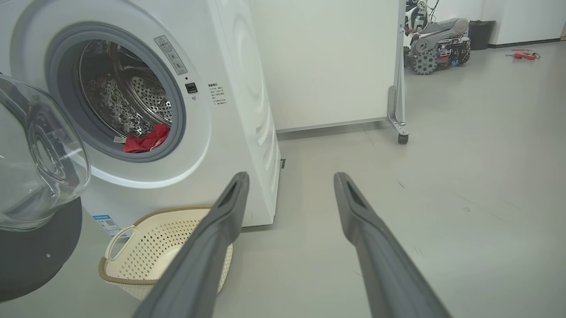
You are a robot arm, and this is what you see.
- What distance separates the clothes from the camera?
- around 25.1 in
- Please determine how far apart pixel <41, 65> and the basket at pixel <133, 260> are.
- around 20.5 in
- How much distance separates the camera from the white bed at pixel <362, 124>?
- not found
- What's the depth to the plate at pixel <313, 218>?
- not in the image
